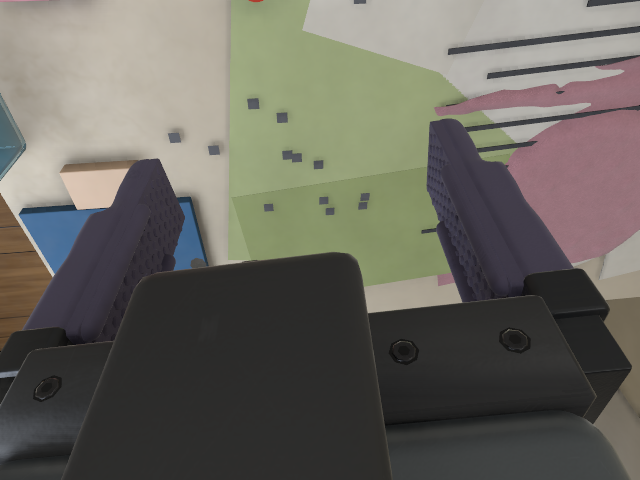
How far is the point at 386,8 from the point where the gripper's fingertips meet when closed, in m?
0.486

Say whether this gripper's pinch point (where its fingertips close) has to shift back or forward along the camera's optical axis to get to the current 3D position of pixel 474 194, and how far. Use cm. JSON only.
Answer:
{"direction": "back", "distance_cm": 4.4}

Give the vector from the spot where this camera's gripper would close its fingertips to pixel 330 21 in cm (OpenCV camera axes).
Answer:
(2.2, -25.9, 39.2)

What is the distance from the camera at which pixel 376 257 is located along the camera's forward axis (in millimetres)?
847

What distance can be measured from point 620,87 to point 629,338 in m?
2.092

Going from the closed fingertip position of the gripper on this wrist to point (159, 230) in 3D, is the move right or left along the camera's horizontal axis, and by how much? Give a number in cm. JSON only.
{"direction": "left", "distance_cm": 4.6}

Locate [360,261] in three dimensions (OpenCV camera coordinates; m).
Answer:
(0.082, 0.043, 0.849)

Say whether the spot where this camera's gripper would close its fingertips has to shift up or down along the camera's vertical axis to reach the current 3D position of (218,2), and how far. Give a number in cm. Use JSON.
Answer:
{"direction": "up", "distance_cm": 27.0}

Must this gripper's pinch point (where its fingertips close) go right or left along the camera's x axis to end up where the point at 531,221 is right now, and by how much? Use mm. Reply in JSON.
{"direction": "right", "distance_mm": 59}

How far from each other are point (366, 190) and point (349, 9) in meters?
0.288

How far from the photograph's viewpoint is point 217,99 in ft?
1.981

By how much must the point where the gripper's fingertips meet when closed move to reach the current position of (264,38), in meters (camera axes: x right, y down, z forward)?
(-0.065, -0.240, 0.396)

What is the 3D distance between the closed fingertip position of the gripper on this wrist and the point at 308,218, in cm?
60.5

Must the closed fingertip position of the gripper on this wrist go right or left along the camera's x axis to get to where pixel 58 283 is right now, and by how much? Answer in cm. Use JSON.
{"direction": "left", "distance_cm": 5.8}

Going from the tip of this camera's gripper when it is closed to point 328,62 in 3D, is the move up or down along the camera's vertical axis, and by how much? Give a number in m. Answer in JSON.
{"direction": "up", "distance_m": 0.221}

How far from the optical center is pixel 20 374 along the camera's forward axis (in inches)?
2.96

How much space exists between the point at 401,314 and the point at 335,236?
2.372 feet

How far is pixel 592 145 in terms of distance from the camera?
70.8 centimetres

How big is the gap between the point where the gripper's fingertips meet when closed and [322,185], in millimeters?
565

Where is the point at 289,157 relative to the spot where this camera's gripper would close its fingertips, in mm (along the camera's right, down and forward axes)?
(-41, -107, 515)
